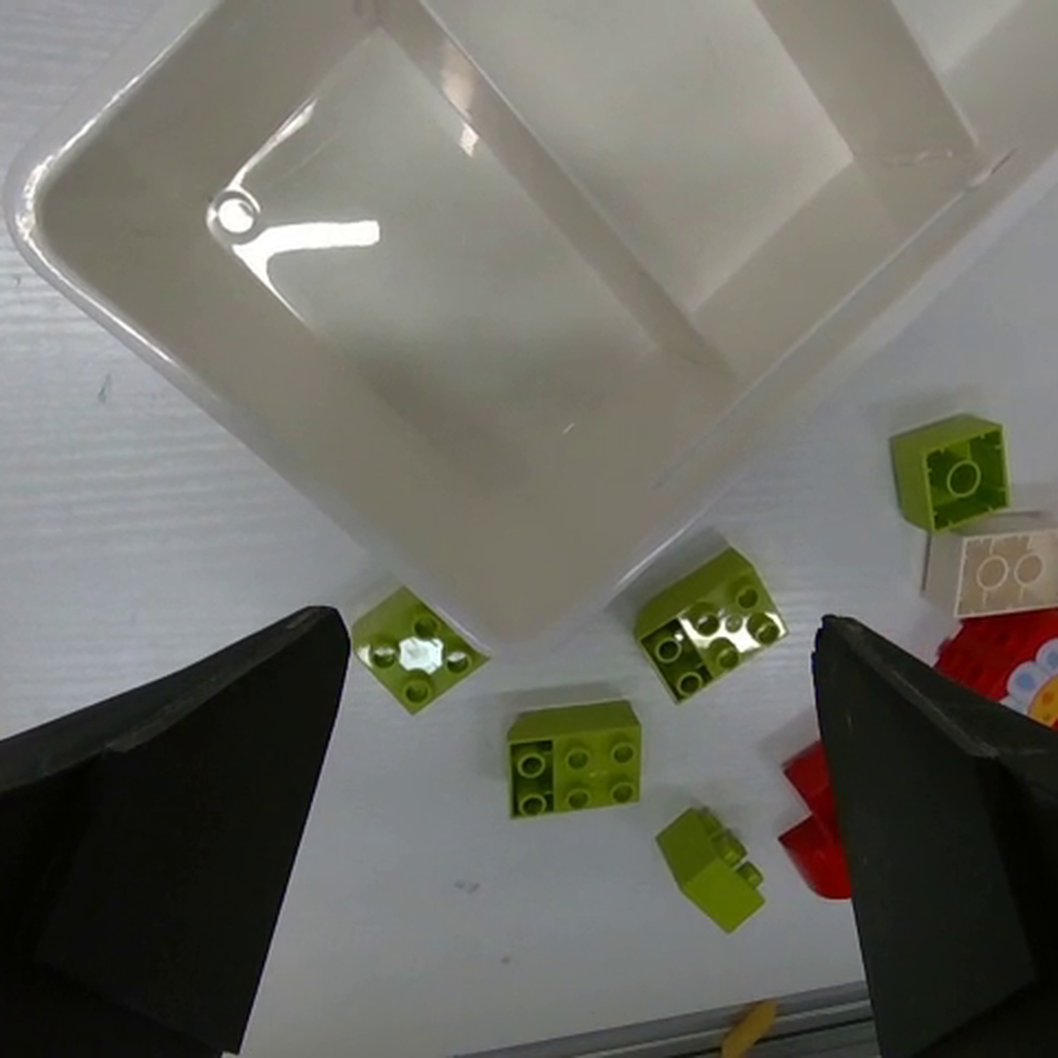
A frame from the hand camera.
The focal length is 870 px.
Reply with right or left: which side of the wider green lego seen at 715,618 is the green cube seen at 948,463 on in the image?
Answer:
right
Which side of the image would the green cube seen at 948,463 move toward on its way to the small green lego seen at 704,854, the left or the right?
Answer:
left
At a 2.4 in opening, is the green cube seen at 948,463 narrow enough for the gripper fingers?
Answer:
yes
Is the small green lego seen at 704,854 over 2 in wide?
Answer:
no
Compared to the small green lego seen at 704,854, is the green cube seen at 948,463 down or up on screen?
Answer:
up
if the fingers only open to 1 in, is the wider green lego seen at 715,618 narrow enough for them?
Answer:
no
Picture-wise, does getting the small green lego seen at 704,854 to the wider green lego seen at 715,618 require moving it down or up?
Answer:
up
